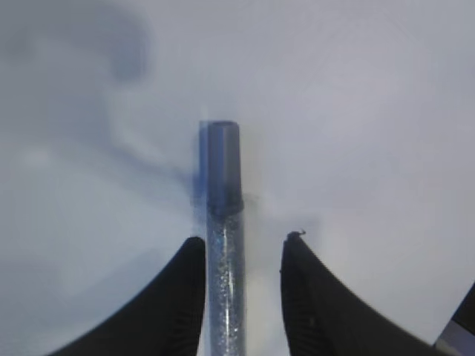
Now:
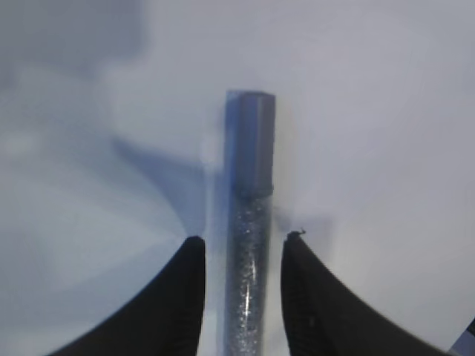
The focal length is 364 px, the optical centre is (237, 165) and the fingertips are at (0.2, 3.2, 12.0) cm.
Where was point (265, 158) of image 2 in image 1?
[233, 179]
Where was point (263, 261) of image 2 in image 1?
[239, 271]
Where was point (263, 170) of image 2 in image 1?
[233, 189]
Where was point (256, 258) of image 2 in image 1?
[232, 269]
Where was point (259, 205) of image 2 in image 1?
[231, 221]
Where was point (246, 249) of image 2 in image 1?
[221, 261]
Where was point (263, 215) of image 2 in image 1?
[235, 229]
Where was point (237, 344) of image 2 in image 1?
[220, 350]
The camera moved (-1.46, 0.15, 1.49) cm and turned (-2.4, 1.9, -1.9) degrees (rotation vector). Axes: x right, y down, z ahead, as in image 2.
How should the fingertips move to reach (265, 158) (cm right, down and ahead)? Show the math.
In image 1: (233, 179)
Lens distortion: small
With the camera's turn undone = (233, 179) rotated by (2.4, -1.9, 1.9) degrees = (221, 163)
Disparity in x = 221 - 265 = -44 px
Pixels from centre = 221 - 237 = -16 px
Depth = (focal length * move right - pixels from centre * move ahead) / disparity = (364 * (-1.46) - (-16) * 1.49) / (-44) = (-531.44 - (-23.84)) / (-44) = -507.6 / (-44) = 11.5 cm
Right of the camera = (x - centre x) * depth / focal length = (265 - 237) * 11.5 / 364 = 0.9 cm
Down from the camera = (y - centre y) * depth / focal length = (158 - 165) * 11.5 / 364 = -0.2 cm
Offset = (right, down, depth) - fingertips = (0.9, -0.2, 11.5) - (0.2, 3.2, 12.0) = (0.7, -3.4, -0.5) cm
Between the fingers? no
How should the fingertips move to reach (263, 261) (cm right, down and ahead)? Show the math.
In image 1: (239, 271)
Lens distortion: small
With the camera's turn undone = (239, 271) rotated by (2.4, -1.9, 1.9) degrees = (224, 255)
Disparity in x = 224 - 263 = -39 px
Pixels from centre = 224 - 237 = -13 px
Depth = (focal length * move right - pixels from centre * move ahead) / disparity = (364 * (-1.46) - (-13) * 1.49) / (-39) = (-531.44 - (-19.37)) / (-39) = -512.07 / (-39) = 13.1 cm
Right of the camera = (x - centre x) * depth / focal length = (263 - 237) * 13.1 / 364 = 0.9 cm
Down from the camera = (y - centre y) * depth / focal length = (261 - 165) * 13.1 / 364 = 3.5 cm
Offset = (right, down, depth) - fingertips = (0.9, 3.5, 13.1) - (0.2, 3.2, 12.0) = (0.7, 0.3, 1.1) cm
Between the fingers? maybe
